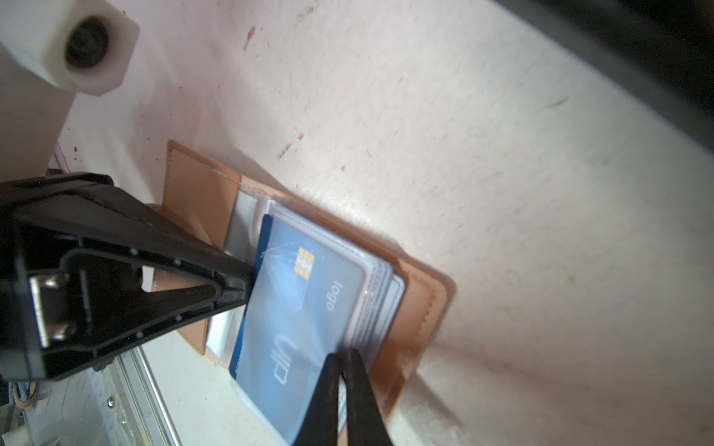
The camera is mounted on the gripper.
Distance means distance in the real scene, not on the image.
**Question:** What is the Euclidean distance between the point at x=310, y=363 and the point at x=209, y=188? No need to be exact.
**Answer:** 0.10m.

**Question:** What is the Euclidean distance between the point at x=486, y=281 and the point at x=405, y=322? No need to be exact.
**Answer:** 0.03m.

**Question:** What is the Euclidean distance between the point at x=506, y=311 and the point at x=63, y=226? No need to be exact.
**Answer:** 0.15m.

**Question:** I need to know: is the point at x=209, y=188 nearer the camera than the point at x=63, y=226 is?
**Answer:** No.

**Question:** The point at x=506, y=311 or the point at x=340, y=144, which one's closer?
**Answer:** The point at x=506, y=311.

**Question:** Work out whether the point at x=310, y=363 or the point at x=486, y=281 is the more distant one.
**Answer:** The point at x=310, y=363.

